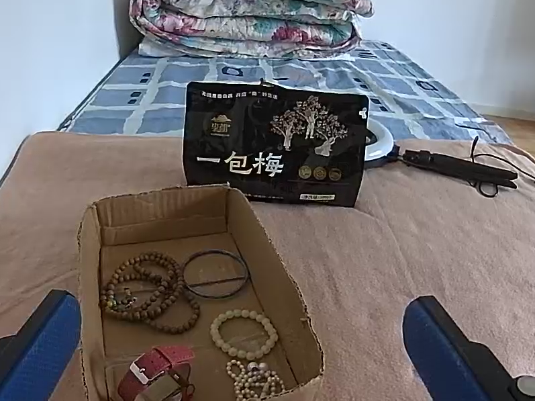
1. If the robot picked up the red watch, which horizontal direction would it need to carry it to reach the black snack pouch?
Right
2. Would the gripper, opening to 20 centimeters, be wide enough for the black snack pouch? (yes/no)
Yes
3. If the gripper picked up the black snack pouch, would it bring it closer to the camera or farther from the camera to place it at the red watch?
Closer
